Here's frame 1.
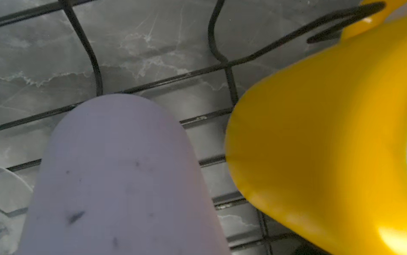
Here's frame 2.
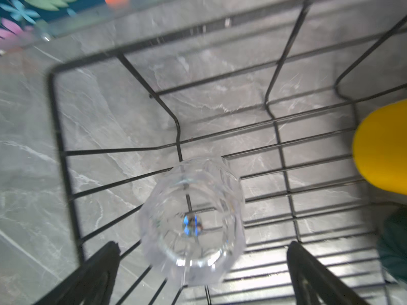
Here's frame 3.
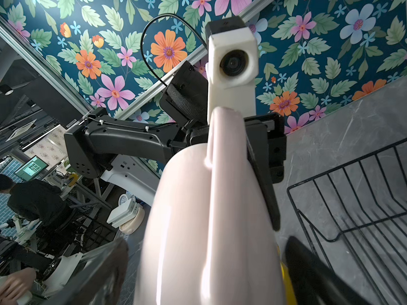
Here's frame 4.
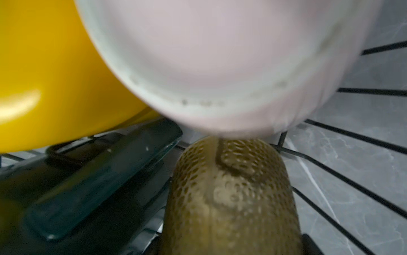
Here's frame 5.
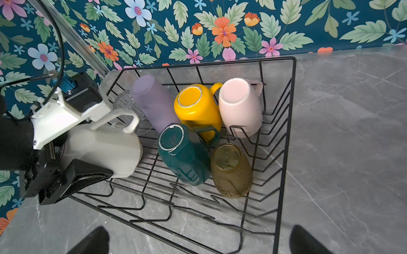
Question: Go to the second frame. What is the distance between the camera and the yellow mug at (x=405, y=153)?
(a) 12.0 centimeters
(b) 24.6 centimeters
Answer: a

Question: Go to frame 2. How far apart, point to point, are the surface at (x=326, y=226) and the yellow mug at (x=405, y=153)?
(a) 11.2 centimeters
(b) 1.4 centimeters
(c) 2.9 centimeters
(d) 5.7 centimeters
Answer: a

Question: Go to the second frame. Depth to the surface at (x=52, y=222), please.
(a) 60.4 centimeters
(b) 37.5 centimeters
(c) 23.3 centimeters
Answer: c

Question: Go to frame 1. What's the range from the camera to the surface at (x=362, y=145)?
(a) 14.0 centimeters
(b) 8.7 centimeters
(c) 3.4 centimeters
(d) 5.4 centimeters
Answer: b

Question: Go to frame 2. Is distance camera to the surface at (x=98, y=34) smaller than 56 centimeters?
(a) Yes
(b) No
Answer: a

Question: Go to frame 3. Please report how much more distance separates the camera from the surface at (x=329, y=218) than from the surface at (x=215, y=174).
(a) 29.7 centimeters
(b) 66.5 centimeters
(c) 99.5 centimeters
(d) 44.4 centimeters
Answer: a

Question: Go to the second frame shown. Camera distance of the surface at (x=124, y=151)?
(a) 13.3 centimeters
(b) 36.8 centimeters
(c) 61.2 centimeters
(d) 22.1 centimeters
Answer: d

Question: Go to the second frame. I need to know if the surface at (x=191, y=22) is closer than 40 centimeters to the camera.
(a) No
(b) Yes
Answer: b

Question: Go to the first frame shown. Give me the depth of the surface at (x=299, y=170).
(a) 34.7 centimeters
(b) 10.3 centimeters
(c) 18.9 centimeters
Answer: b

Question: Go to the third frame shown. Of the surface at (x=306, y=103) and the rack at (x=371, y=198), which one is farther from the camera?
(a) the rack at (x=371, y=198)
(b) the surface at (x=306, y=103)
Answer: b

